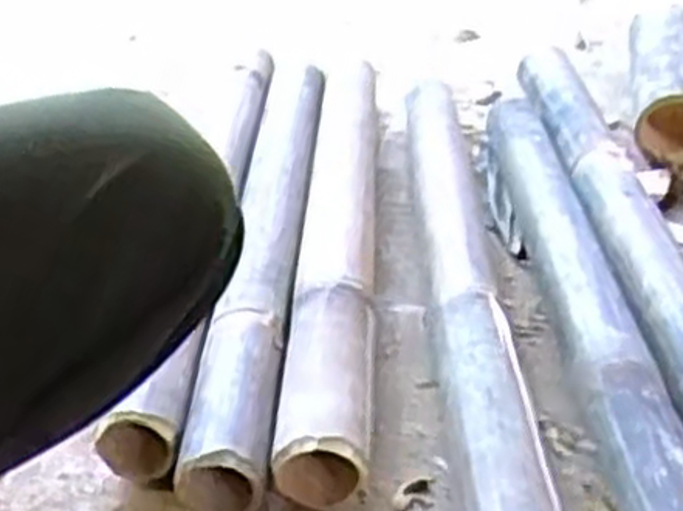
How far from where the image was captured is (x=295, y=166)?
0.957 m

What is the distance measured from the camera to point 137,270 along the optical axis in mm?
423

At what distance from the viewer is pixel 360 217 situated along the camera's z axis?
89.7 cm

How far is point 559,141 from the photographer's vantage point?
99.8 cm

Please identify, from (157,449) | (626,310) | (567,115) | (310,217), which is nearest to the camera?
(157,449)

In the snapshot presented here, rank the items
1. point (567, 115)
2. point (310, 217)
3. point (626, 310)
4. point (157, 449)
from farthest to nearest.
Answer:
point (567, 115) → point (310, 217) → point (626, 310) → point (157, 449)

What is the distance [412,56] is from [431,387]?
1.634ft

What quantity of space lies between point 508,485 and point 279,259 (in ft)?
0.961

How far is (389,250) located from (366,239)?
82 mm

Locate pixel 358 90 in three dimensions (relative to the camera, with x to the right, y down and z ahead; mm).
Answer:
(17, -161, 1100)

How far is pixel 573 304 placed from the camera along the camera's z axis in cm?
79.5

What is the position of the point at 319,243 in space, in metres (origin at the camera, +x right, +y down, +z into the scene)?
(-0.016, -0.008, 0.831)

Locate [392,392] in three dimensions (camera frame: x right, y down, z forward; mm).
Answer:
(36, 97, 788)

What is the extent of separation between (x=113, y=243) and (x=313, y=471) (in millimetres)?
276

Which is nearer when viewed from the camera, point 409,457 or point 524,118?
point 409,457

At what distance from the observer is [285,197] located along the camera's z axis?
92.3 centimetres

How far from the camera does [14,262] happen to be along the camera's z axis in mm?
418

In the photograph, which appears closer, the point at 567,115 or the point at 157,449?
the point at 157,449

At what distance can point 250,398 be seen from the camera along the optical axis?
695mm

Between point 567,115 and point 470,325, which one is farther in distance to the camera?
point 567,115

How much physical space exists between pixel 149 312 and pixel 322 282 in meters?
0.361

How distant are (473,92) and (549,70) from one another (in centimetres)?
8.6

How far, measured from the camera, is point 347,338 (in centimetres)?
73.8
